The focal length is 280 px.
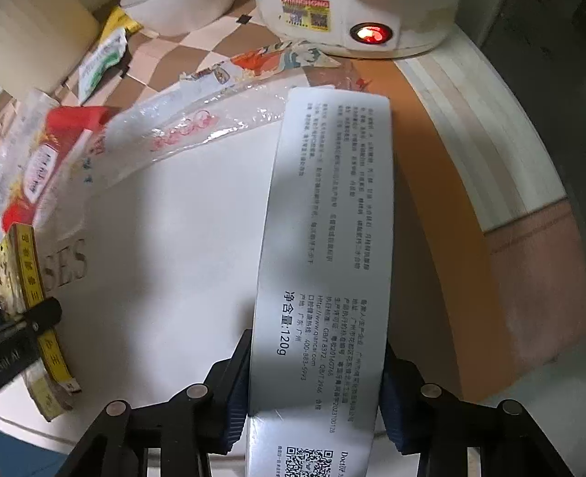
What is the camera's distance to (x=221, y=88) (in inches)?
6.48

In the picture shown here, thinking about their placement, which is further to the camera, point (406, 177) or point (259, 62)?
point (259, 62)

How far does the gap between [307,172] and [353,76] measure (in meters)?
0.09

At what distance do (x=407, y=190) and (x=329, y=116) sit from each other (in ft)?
0.18

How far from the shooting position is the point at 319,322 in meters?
0.09

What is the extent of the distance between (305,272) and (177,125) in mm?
137

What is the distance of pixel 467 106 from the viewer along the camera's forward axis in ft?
0.45

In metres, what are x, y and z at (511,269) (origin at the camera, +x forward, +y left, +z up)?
(0.116, -0.115, -0.014)

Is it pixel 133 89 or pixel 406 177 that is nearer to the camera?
pixel 406 177

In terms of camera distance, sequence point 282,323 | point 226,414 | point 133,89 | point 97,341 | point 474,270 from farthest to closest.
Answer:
point 133,89 → point 97,341 → point 474,270 → point 282,323 → point 226,414

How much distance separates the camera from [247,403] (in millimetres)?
86

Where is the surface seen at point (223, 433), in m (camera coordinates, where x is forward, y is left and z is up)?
(0.059, 0.019, -0.050)

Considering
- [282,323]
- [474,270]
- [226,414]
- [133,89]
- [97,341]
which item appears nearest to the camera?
[226,414]

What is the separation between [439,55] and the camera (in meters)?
0.15

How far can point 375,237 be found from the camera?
9.7cm

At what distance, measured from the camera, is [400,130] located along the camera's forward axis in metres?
0.14

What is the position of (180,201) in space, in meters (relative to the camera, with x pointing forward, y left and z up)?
(0.152, 0.065, 0.022)

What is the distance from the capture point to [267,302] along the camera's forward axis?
0.314ft

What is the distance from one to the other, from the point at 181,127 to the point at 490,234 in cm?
19.5

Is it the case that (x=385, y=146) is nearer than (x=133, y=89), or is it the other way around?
(x=385, y=146)

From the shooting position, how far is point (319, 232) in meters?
0.10

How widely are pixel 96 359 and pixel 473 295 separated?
0.755 feet

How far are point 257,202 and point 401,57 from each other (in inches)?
5.42
